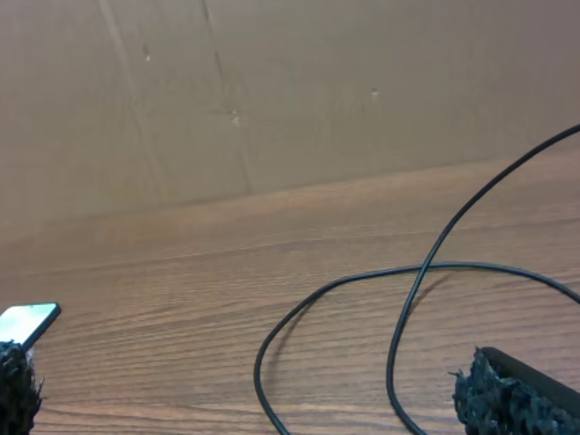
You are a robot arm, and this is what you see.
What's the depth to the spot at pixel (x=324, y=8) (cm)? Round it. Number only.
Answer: 53
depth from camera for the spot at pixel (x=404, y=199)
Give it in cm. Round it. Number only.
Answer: 54
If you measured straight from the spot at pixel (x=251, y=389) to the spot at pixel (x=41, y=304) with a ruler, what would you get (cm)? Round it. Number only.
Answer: 31
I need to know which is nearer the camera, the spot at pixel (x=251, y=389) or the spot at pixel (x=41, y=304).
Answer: spot at pixel (x=251, y=389)
